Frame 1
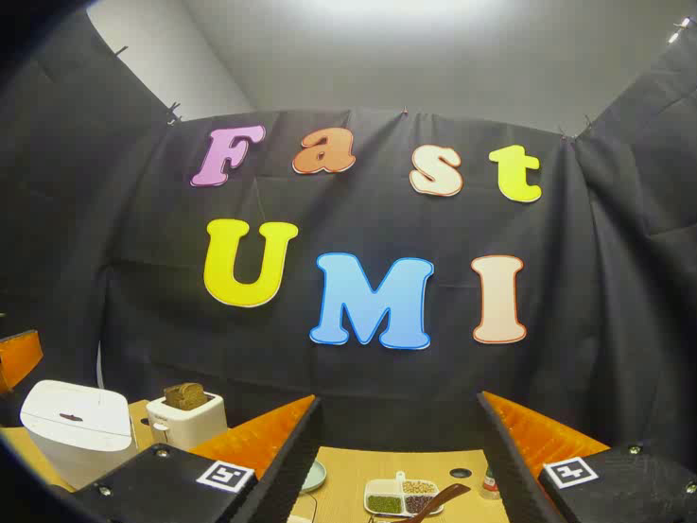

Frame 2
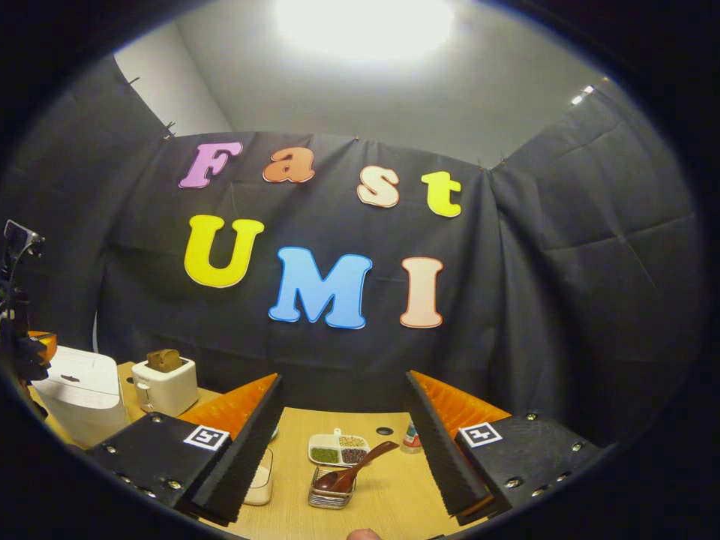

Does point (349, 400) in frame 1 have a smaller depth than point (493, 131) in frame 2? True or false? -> true
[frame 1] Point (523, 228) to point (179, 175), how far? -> ~1352 mm
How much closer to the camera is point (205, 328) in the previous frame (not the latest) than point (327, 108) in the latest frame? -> 1074 mm
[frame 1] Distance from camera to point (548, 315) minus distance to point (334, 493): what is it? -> ~291 mm
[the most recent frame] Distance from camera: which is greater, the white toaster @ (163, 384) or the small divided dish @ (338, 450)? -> the small divided dish
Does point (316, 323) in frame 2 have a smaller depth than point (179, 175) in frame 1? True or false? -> true
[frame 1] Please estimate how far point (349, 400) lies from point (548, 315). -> ~666 mm
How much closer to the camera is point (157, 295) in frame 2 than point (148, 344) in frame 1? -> 169 mm
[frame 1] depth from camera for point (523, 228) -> ~882 mm
